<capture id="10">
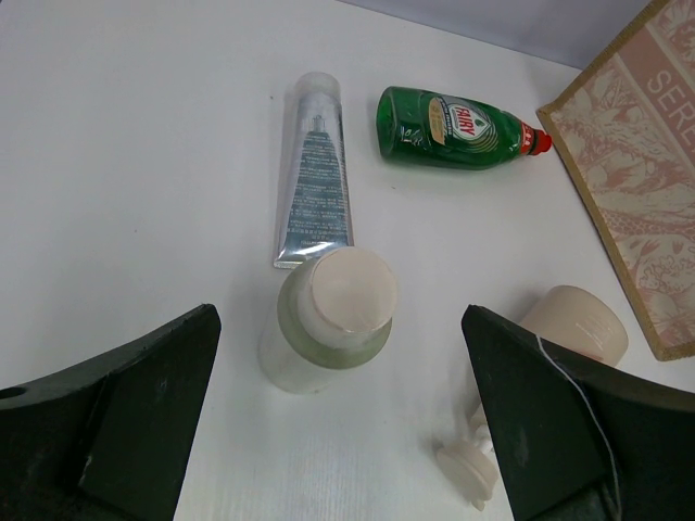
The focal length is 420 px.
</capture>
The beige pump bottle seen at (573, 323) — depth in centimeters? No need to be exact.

36 cm

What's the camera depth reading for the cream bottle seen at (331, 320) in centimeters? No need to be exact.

20 cm

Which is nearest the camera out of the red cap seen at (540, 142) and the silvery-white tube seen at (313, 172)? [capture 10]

the silvery-white tube

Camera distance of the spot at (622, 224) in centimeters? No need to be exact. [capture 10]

48 cm

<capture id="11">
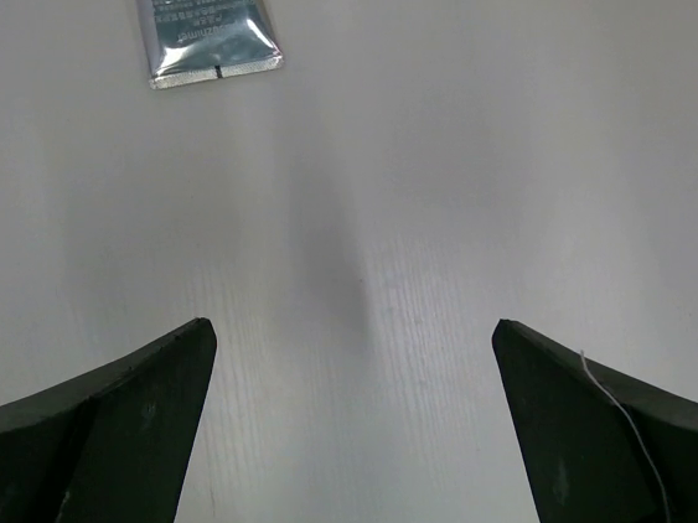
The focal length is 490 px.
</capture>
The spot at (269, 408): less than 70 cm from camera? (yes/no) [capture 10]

yes

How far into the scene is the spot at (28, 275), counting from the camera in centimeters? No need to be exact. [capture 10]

31 cm

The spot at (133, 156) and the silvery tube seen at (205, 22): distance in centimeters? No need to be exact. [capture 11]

8 cm

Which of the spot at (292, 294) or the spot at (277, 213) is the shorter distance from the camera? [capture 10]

the spot at (292, 294)

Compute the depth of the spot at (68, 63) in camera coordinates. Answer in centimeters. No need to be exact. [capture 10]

39 cm

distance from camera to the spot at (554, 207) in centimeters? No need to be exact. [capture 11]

30 cm

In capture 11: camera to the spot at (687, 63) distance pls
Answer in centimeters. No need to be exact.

30 cm

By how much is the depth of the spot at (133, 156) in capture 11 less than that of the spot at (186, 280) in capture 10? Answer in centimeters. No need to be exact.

7 cm

